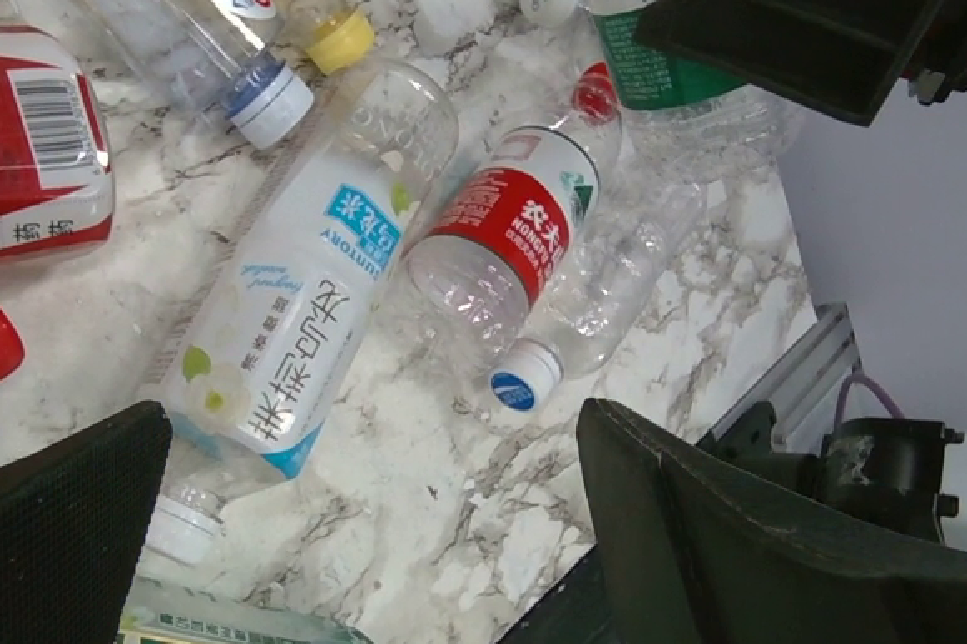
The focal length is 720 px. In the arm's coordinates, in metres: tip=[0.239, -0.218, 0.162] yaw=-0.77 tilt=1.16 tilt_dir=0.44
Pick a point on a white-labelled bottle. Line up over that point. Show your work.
White-labelled bottle: at (245, 378)
Going straight down, the gripper lands at: (117, 424)
Offset right in the picture ≈ 0.021 m
Offset up in the picture ≈ 0.015 m
Picture right, in the arm's axes = (cos(yaw), sin(yaw)) = (cos(-0.77), sin(-0.77)) = (0.718, -0.696)
Picture up, in the arm's axes = (-sin(yaw), cos(yaw)) = (0.696, 0.718)
Move = offset right × picture right + offset up × picture up = 0.021 × (0.718, -0.696) + 0.015 × (0.696, 0.718) = (0.026, -0.004) m
Target = tip + move = (0.239, -0.218) + (0.026, -0.004) = (0.265, -0.222) m
Distance to move = √(0.026² + (-0.004)²) = 0.026 m
Lined up already (within 0.02 m)? 0.026 ≥ 0.02, so no
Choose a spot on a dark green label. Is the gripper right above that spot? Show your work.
Dark green label: at (661, 82)
Going straight down, the gripper lands at: (117, 424)
Offset right in the picture ≈ 0.134 m
Offset up in the picture ≈ 0.120 m
Picture right, in the arm's axes = (cos(yaw), sin(yaw)) = (cos(-0.77), sin(-0.77)) = (0.718, -0.696)
Picture up, in the arm's axes = (-sin(yaw), cos(yaw)) = (0.696, 0.718)
Move = offset right × picture right + offset up × picture up = 0.134 × (0.718, -0.696) + 0.120 × (0.696, 0.718) = (0.180, -0.007) m
Target = tip + move = (0.239, -0.218) + (0.180, -0.007) = (0.419, -0.225) m
Distance to move = √(0.180² + (-0.007)²) = 0.180 m
Lined up (within 0.02 m)? 0.180 ≥ 0.02, so no
